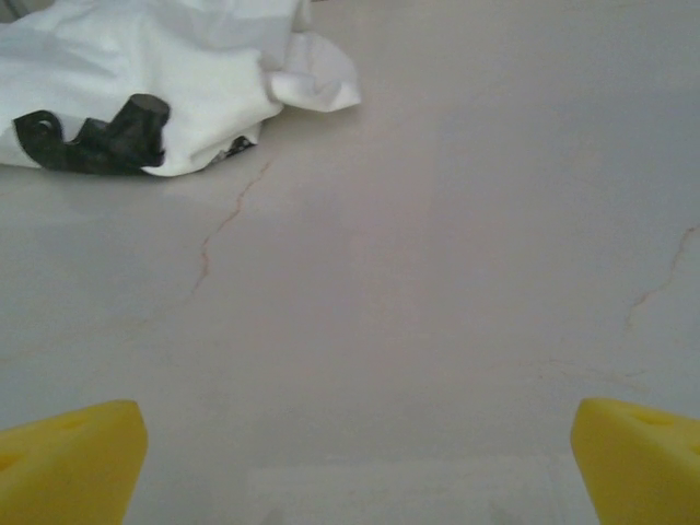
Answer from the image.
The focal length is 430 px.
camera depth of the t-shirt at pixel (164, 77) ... 23 cm.
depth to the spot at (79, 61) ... 24 cm.
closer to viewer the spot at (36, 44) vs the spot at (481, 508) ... The spot at (481, 508).
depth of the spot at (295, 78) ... 23 cm.
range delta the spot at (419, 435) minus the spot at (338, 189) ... -8 cm.
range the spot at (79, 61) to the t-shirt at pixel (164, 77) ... 6 cm.
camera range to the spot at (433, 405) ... 15 cm.
